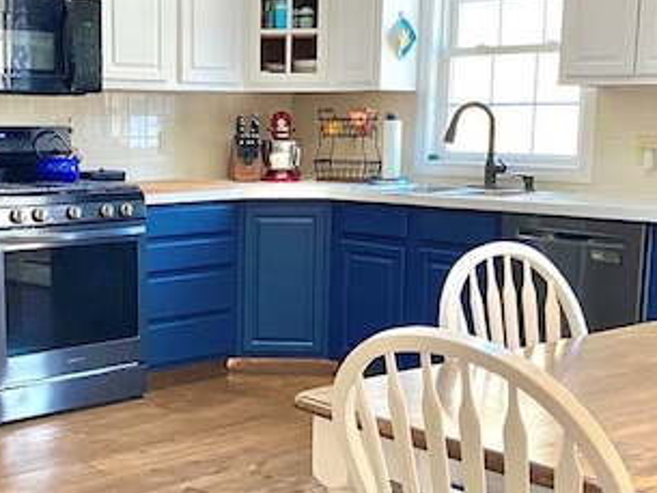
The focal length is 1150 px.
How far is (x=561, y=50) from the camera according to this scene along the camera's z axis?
4646 mm

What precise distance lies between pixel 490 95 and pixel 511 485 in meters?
4.07

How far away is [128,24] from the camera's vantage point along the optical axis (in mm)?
4915

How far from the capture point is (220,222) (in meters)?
4.97

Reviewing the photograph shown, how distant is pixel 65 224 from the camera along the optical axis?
4.30 meters

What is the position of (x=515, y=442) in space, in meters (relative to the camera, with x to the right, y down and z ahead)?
(0.23, 0.24, 1.42)

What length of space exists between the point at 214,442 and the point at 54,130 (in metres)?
1.69

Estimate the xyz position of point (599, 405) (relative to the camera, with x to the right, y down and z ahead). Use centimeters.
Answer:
(43, 26, 187)

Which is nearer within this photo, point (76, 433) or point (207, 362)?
point (76, 433)

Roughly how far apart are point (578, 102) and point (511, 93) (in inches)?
14.3

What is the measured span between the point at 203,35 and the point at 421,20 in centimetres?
102

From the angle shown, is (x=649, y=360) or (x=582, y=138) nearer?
(x=649, y=360)

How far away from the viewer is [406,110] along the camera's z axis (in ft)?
18.2

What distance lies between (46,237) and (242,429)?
1.03 metres

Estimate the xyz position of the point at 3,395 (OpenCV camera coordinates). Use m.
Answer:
(-1.21, 0.55, 4.15)

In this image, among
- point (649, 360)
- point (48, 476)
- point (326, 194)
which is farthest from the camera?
point (326, 194)

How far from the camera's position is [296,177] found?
18.1ft

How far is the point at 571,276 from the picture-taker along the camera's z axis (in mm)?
4332

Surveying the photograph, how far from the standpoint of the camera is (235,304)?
16.7 ft

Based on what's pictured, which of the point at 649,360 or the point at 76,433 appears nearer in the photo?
the point at 649,360

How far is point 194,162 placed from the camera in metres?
5.62

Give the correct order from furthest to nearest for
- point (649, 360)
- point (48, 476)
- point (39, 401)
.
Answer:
point (39, 401) → point (48, 476) → point (649, 360)

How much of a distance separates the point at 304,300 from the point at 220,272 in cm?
40
